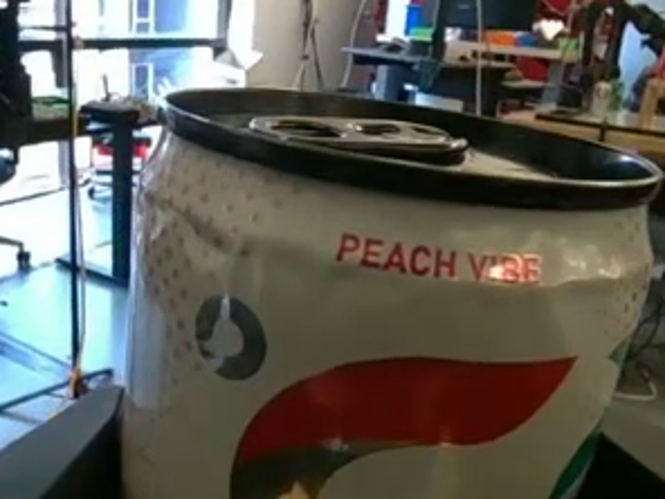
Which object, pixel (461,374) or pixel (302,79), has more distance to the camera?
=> pixel (302,79)
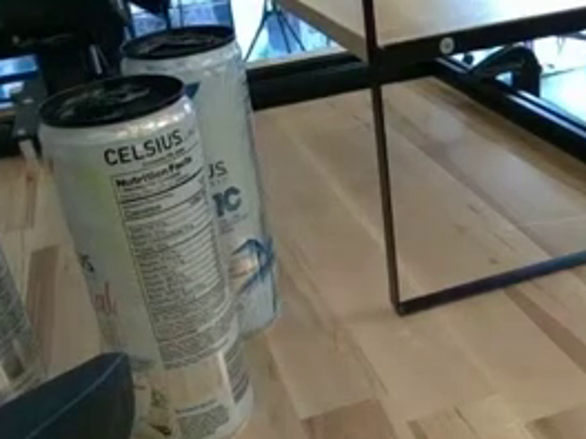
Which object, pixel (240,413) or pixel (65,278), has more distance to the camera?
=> pixel (65,278)
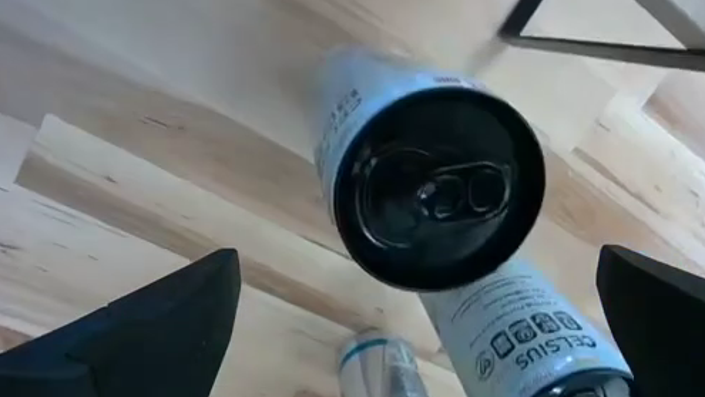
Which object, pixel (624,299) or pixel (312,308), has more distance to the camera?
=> pixel (312,308)
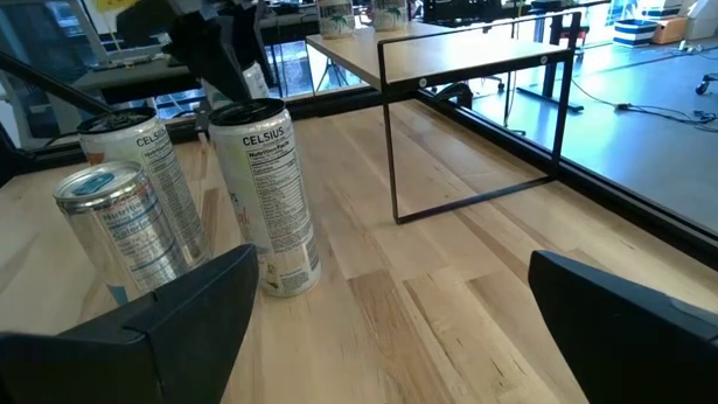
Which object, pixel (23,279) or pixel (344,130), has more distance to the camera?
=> pixel (344,130)
